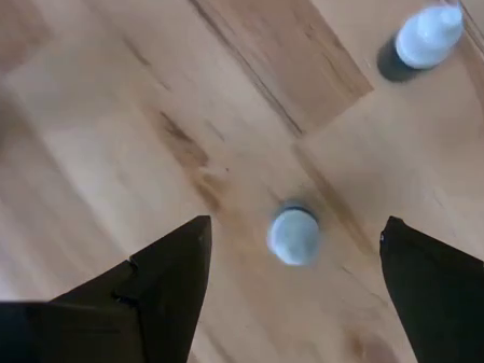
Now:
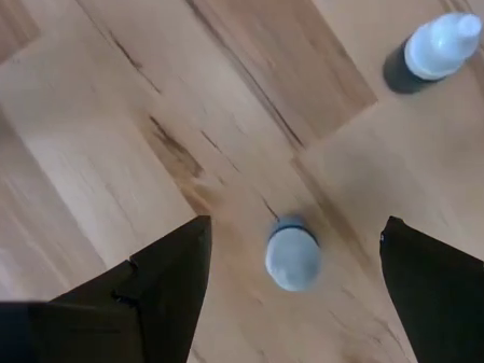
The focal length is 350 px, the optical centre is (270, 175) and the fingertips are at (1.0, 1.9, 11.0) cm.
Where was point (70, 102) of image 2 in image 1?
[84, 99]
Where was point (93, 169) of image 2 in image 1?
[107, 162]
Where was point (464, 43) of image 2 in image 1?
[448, 34]
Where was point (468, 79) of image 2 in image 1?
[457, 65]
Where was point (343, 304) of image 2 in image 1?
[342, 281]
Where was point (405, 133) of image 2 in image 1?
[400, 119]
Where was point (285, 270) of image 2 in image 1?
[286, 247]
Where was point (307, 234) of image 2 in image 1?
[308, 214]
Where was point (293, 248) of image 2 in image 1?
[294, 226]
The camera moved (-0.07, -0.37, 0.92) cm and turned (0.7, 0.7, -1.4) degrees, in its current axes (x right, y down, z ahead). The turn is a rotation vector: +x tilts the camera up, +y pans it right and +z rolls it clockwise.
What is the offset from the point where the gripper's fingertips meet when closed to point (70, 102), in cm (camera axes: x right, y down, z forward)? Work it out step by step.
Same point in image 1: (84, 99)
Lens distortion: small
Corrected for the turn = (84, 99) rotated by (-0.7, -0.7, 1.4) degrees = (81, 98)
Shift in x = 81 - 70 = 11 px
Pixels from centre = 81 - 270 = -189 px
Depth = (focal length · move right - pixels from centre · move ahead) / shift = (350 · (-0.07) - (-189) · 0.92) / 11 = (-24.5 - (-173.88)) / 11 = 149.38 / 11 = 13.6 cm
Right of the camera = (x - centre x) · depth / focal length = (70 - 270) · 13.6 / 350 = -7.8 cm
Down from the camera = (y - centre y) · depth / focal length = (102 - 175) · 13.6 / 350 = -2.8 cm
From the fingertips = (right, down, depth) - fingertips = (-7.8, -2.8, 13.6) - (1.0, 1.9, 11.0) = (-8.8, -4.7, 2.6) cm
Between the fingers? no
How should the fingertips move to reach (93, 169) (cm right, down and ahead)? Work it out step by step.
Same point in image 1: (107, 162)
Lens distortion: small
Corrected for the turn = (107, 162) rotated by (-0.7, -0.7, 1.4) degrees = (102, 162)
Shift in x = 102 - 93 = 9 px, too small to triangulate
Depth ≈ 14.5 cm
Right of the camera = (x - centre x) · depth / focal length = (93 - 270) · 14.5 / 350 = -7.3 cm
Down from the camera = (y - centre y) · depth / focal length = (169 - 175) · 14.5 / 350 = -0.2 cm
From the fingertips = (right, down, depth) - fingertips = (-7.3, -0.2, 14.5) - (1.0, 1.9, 11.0) = (-8.3, -2.1, 3.5) cm
Between the fingers? no
